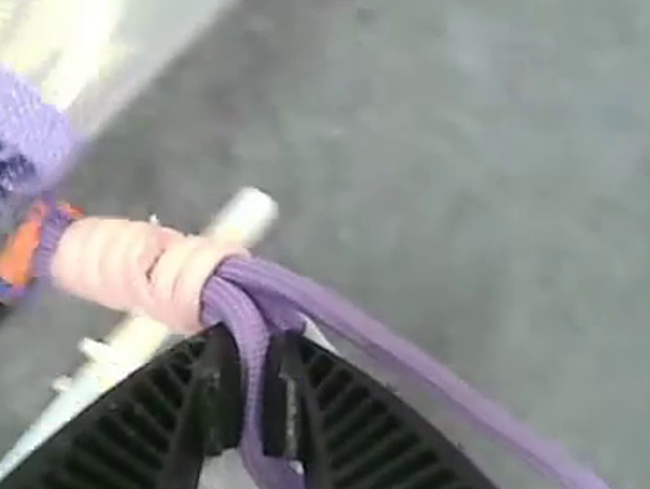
camera depth of the surface at <428, 459> - 3.9 inches.
the surface at <22, 374> observed depth - 8.8 inches.
distance the surface at <200, 223> to the surface at <643, 121> - 7.5 inches.
